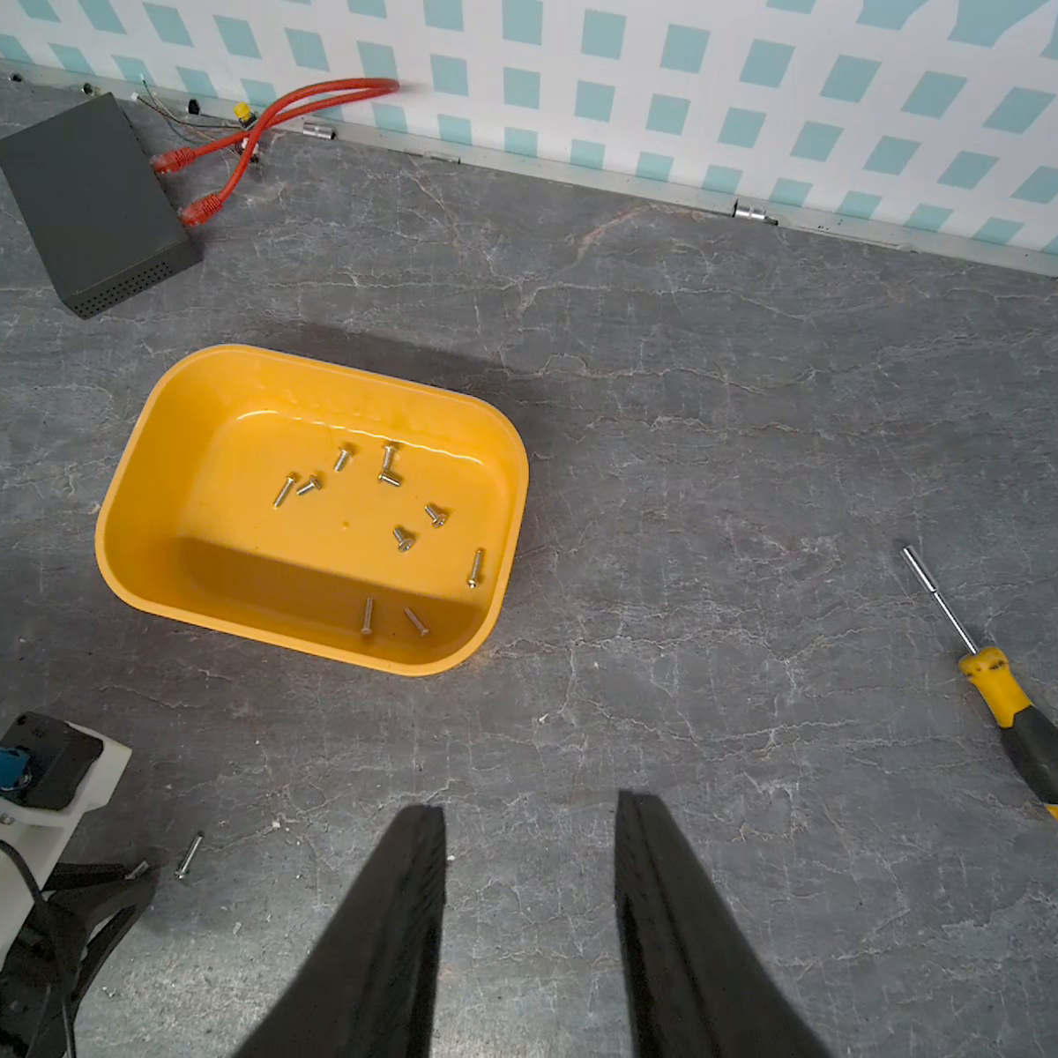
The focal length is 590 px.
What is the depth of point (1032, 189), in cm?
48.0
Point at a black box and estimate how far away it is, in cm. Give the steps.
Position in the image: (111, 240)
Edge pixels: (49, 118), (136, 292)
Apparent span = √((136 − 49)² + (292 − 118)²) = 195 px
Real span ≈ 16.1 cm
Depth = focal length × real span / apparent span = 590 × 16.1 / 195 = 48.7 cm
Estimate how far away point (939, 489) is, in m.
0.439
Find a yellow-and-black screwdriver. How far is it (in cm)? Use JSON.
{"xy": [1046, 758], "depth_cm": 36.2}
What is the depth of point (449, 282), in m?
0.476
